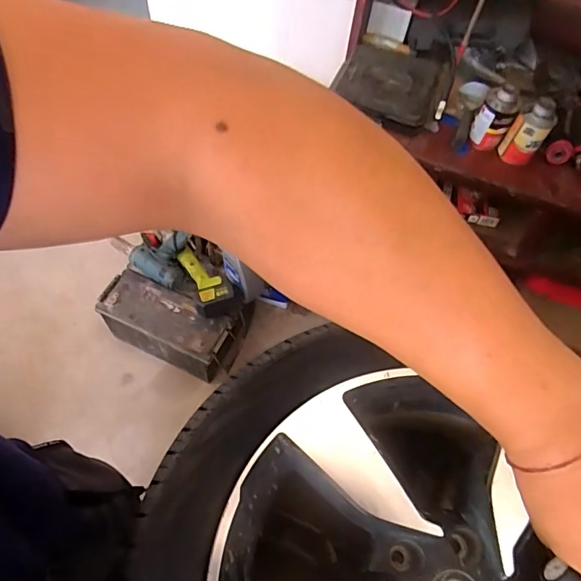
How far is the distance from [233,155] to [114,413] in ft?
4.773

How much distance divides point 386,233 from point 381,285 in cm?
2.5

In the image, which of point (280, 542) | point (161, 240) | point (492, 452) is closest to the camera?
point (492, 452)

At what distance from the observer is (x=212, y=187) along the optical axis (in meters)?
0.181

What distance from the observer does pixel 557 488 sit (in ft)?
0.759

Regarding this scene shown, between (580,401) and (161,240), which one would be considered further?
(161,240)

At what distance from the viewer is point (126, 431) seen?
1.439 m

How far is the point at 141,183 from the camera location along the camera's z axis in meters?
0.174

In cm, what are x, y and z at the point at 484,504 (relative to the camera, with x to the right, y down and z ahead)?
(20.9, 23.1, 47.1)

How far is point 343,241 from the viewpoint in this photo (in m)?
0.197

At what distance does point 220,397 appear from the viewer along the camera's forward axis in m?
0.492

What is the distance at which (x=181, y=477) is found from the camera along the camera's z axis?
44.8cm

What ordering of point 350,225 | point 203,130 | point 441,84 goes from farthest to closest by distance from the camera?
point 441,84 > point 350,225 > point 203,130

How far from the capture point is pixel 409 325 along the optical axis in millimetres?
217

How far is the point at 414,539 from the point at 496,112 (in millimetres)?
754

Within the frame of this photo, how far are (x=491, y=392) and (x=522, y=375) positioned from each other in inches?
0.64

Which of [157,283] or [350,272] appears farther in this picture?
[157,283]

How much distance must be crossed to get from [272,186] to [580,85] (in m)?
1.075

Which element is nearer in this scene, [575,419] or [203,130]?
[203,130]

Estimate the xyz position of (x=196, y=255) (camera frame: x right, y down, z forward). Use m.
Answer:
(-0.297, -0.105, 1.423)

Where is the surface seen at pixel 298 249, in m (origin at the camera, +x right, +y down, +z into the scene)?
(0.003, -0.017, 0.199)

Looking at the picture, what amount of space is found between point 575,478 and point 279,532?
0.469 meters

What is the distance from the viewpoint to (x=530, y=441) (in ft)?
0.774
